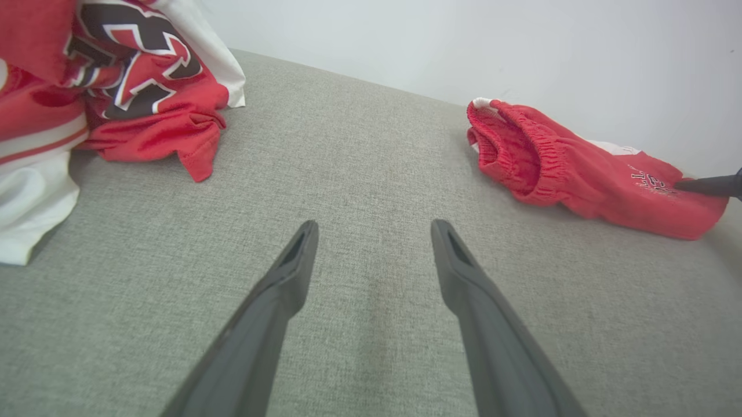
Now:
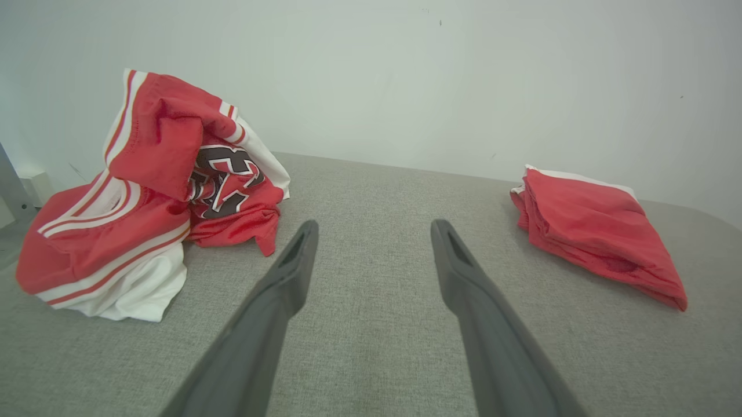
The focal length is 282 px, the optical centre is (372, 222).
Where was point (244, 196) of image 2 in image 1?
[169, 91]
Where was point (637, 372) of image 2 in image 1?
[660, 373]
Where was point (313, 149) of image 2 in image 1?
[294, 57]
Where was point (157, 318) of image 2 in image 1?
[21, 260]
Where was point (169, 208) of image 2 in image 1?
[36, 96]
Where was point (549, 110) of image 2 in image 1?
[584, 42]
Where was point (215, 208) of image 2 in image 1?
[121, 104]
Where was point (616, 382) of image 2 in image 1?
[637, 385]
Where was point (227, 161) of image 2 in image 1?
[133, 29]
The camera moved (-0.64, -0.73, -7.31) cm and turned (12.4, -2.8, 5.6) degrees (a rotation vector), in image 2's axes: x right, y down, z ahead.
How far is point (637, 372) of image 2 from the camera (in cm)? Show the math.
Match in image 1: (660, 373)
Lens distortion: too large to triangulate
Depth: about 20.8 cm
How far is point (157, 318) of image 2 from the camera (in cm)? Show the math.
Match in image 1: (21, 260)
Lens distortion: too large to triangulate
Depth: about 19.8 cm
